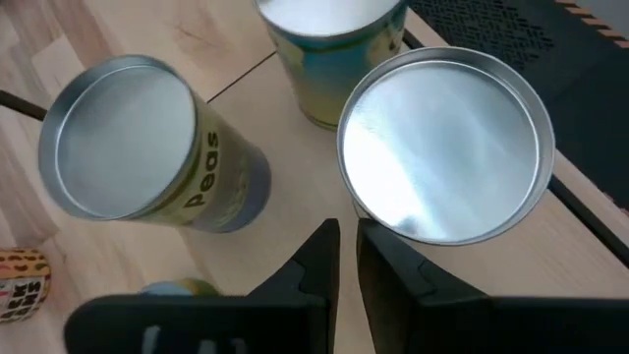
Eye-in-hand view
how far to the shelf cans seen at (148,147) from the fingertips Distance is 79 mm.
